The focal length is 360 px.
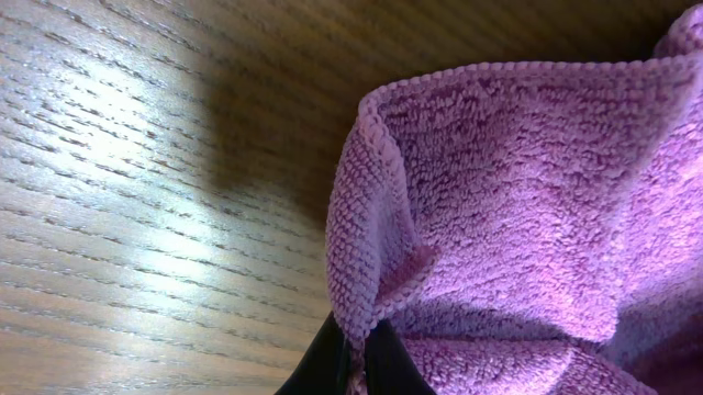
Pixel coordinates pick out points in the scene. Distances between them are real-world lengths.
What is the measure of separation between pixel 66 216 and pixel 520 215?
0.12m

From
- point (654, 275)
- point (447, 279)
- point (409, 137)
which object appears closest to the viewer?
point (409, 137)

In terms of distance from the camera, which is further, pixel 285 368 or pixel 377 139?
pixel 285 368

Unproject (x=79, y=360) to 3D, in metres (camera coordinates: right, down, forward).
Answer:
(-0.081, 0.048, 0.104)

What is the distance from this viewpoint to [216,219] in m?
0.09

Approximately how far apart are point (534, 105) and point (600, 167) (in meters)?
0.03

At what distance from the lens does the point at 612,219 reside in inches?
4.20

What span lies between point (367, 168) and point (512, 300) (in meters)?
0.08

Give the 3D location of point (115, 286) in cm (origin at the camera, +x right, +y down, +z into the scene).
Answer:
(-6.4, 2.4, 9.4)

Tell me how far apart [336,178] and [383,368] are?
0.04 meters

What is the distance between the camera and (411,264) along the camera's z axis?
0.10m

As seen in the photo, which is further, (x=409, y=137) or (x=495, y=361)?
(x=495, y=361)

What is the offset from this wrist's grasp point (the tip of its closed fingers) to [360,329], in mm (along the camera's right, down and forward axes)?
(2, -5, -18)

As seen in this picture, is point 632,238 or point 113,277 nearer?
point 113,277

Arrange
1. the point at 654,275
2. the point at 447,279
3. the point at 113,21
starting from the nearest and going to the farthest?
the point at 113,21, the point at 447,279, the point at 654,275

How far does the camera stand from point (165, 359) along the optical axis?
0.367 ft

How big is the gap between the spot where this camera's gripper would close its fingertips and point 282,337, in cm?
3.5

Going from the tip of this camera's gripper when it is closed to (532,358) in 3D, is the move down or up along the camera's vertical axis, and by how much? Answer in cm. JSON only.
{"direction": "down", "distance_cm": 2.4}

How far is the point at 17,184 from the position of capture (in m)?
0.08

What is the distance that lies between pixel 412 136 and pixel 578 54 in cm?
4.8

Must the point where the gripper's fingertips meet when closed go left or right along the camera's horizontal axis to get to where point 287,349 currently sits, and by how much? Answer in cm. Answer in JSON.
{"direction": "left", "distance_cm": 2.2}

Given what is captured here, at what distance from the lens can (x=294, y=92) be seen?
79mm

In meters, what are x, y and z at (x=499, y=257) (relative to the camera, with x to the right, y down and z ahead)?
(0.045, 0.018, 0.111)

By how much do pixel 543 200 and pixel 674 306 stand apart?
0.349ft

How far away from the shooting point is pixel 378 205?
8.5 centimetres

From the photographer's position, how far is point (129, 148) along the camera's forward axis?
0.08 m

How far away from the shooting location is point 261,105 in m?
0.08
